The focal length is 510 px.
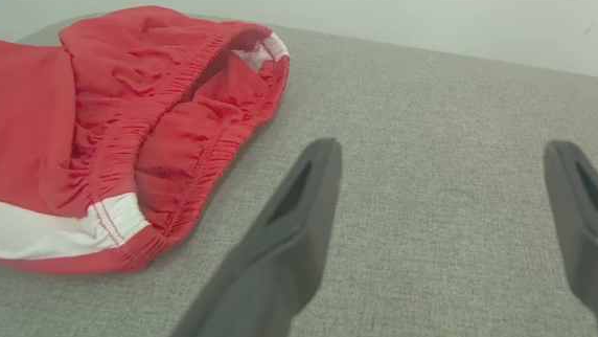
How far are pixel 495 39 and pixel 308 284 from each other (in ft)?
2.11

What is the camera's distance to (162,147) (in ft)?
0.97

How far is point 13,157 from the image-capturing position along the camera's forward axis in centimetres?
28.5

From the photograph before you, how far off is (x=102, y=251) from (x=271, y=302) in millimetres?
186

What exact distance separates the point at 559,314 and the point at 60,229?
0.23m

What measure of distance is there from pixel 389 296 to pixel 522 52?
52.9cm

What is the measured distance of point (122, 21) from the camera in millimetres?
385

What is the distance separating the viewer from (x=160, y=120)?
314 mm

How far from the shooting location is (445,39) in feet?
2.16

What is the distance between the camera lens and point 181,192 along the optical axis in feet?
0.94

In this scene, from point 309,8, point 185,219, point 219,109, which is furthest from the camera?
point 309,8

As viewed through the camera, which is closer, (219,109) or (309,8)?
(219,109)

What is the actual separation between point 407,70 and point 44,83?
10.15 inches

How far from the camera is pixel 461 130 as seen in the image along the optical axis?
34.1cm

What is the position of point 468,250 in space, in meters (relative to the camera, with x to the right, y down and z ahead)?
(0.088, 0.043, 0.254)

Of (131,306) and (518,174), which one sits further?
(518,174)

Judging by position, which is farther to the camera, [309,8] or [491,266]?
[309,8]

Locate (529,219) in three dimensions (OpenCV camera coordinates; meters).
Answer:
(0.130, 0.030, 0.269)

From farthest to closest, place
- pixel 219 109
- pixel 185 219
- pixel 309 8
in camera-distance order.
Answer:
pixel 309 8 > pixel 219 109 > pixel 185 219

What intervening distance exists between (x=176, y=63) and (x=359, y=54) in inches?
6.74

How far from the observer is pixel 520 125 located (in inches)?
13.76

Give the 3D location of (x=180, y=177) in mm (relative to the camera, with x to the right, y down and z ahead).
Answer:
(-60, 4, 292)

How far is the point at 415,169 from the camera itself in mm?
306
